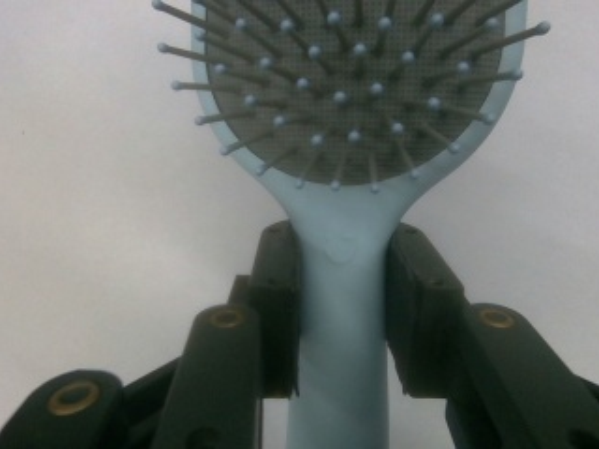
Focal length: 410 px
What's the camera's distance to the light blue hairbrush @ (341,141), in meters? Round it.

Around 0.08m.

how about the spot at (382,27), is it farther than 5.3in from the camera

no

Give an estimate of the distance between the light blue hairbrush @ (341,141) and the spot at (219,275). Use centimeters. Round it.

It comes to 11cm.

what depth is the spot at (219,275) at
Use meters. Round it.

Maybe 0.18m.

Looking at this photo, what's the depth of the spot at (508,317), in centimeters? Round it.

That's 7cm.

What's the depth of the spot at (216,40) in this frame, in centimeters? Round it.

The depth is 8cm.

